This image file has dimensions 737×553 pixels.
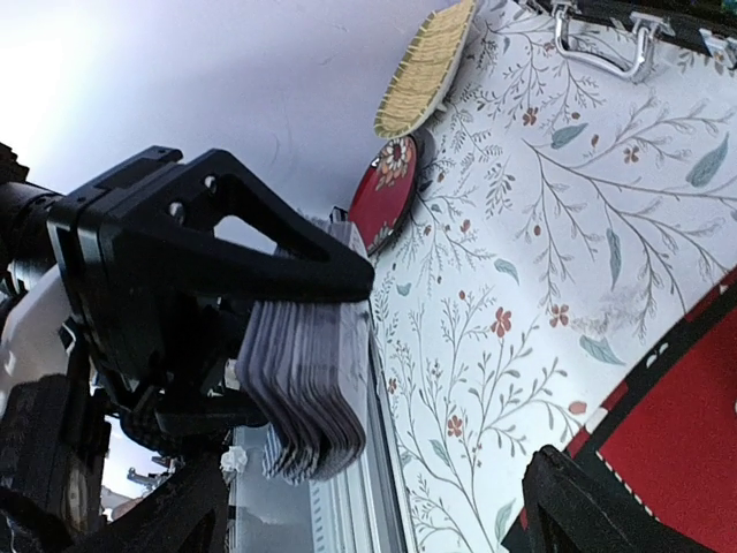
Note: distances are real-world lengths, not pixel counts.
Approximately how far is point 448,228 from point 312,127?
1.072ft

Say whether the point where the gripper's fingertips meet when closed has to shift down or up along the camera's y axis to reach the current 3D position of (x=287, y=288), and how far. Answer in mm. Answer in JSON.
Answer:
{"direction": "up", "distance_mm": 48}

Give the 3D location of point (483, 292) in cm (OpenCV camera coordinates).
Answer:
(8.0, 1.3, 27.0)

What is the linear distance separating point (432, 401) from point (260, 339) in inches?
8.25

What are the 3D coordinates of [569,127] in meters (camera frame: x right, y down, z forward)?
(0.138, -0.102, 0.235)

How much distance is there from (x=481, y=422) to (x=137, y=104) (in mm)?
598

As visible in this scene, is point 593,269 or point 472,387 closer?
point 593,269

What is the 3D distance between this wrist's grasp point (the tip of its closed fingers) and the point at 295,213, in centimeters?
8.5

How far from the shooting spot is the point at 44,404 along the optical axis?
0.242 ft

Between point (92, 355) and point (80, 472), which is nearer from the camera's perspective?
point (80, 472)

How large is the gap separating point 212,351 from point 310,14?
48.1cm

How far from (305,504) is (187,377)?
0.337 metres

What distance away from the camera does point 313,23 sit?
458 millimetres

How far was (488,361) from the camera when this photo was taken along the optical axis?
0.797 ft

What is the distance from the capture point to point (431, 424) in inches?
10.68

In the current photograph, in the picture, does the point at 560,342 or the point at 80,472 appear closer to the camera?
the point at 80,472

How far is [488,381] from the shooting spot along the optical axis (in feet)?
0.779

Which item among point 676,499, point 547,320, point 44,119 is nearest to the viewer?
point 676,499

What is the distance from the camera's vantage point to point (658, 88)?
6.77 inches

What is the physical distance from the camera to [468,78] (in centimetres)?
38.2

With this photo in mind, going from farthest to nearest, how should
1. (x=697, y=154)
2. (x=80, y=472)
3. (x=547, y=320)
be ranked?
(x=547, y=320) > (x=697, y=154) > (x=80, y=472)

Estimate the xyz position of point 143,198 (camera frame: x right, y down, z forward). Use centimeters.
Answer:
(-6.4, -2.1, 9.7)

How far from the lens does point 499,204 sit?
283 millimetres

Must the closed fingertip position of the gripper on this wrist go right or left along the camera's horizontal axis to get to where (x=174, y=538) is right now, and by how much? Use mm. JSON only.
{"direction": "left", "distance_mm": 46}

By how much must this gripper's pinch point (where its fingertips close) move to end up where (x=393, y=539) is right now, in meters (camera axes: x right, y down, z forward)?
(0.016, 0.152, 0.161)

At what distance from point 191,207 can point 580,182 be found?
0.708 ft

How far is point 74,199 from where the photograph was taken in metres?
0.096
